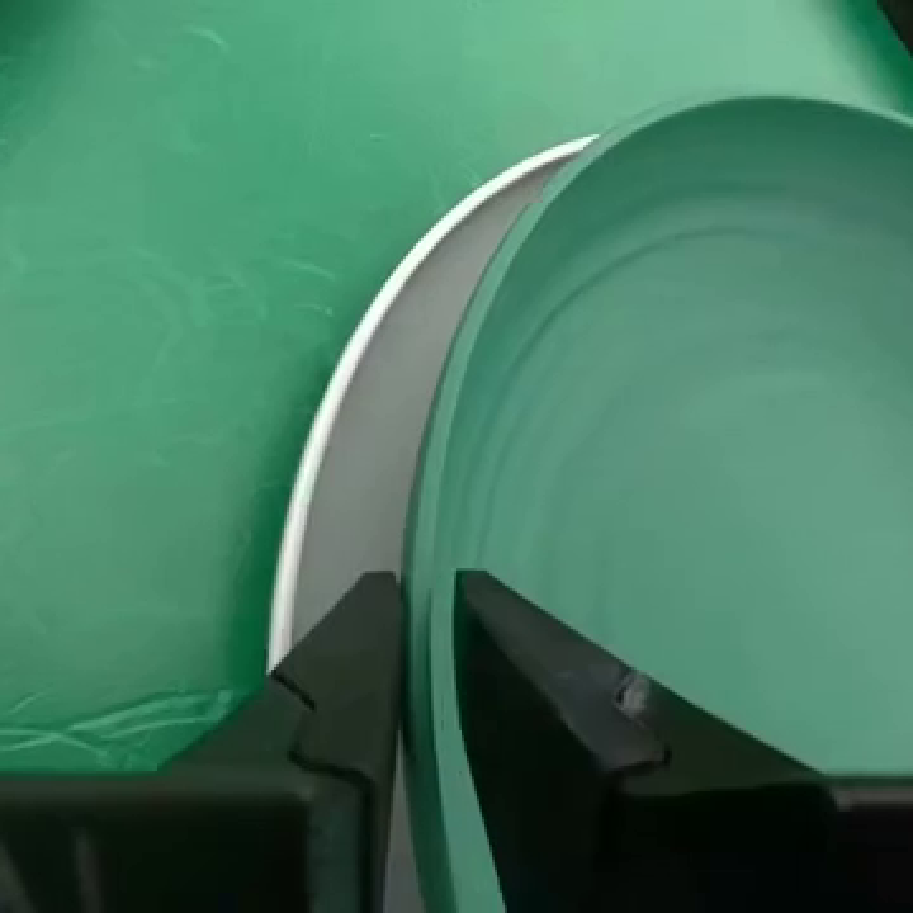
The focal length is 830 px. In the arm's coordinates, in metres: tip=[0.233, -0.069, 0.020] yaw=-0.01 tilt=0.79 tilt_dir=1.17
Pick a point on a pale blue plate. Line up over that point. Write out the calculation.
Pale blue plate: pixel (346, 518)
Going straight down, the gripper lands at: (330, 637)
Gap right in the picture ≈ 0.000 m
Gap up in the picture ≈ 0.019 m
Picture right, in the arm's axes = (cos(yaw), sin(yaw)) = (cos(-0.01), sin(-0.01)) = (1.000, -0.010)
Picture up, in the arm's axes = (-sin(yaw), cos(yaw)) = (0.010, 1.000)
Move = gap right × picture right + gap up × picture up = 0.000 × (1.000, -0.010) + 0.019 × (0.010, 1.000) = (0.000, 0.019) m
Goal = tip + move = (0.233, -0.069) + (0.000, 0.019) = (0.233, -0.050) m
Length of the move = √(0.000² + 0.019²) = 0.019 m
Lined up before moving (within 0.02 m)? 0.019 < 0.02, so yes
